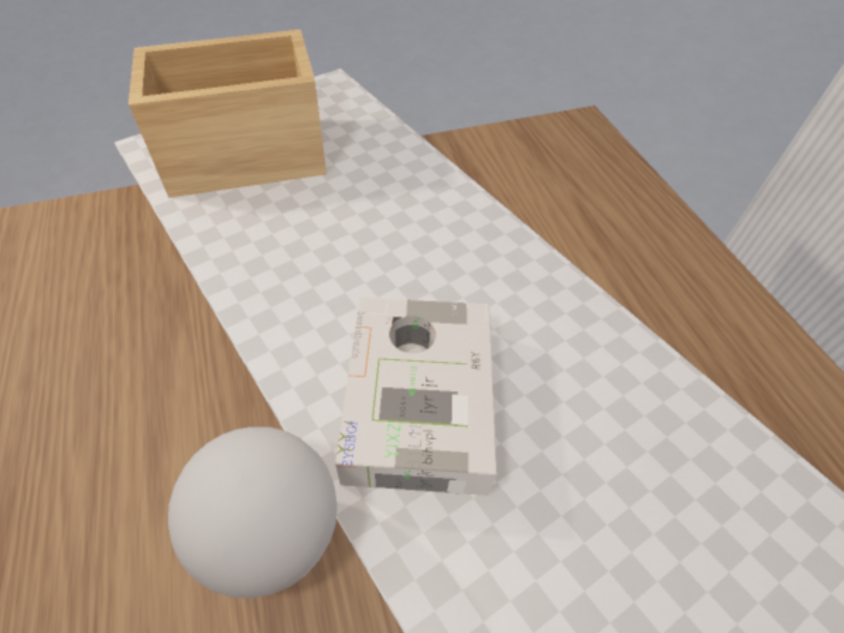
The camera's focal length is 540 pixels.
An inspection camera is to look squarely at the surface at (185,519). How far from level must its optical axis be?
48°.
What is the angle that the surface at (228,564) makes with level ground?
53°.
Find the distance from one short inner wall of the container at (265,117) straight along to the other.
4.0 inches.
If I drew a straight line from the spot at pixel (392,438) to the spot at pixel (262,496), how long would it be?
2.9 inches.
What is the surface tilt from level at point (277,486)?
25°.
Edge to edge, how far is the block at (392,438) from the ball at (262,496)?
0.2 inches.
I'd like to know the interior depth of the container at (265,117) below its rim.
2.5 inches.
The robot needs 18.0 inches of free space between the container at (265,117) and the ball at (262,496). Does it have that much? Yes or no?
No.
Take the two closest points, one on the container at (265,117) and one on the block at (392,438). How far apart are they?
5.8 inches.
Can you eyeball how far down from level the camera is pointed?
51°.
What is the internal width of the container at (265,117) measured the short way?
2.3 inches.
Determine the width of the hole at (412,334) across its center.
1.0 inches.
